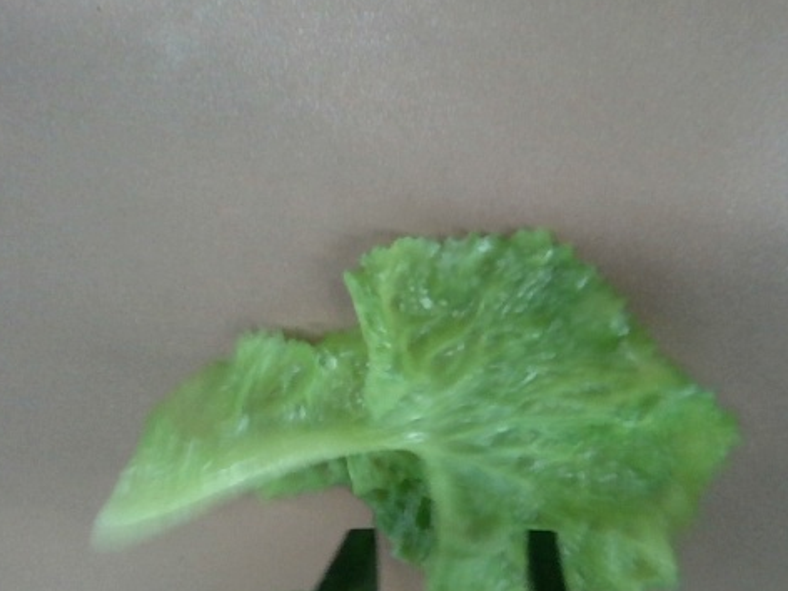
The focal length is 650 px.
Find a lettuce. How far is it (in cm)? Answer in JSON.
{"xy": [501, 421], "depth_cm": 16.2}
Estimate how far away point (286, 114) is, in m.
0.167
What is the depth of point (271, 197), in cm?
17.4
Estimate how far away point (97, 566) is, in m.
0.210
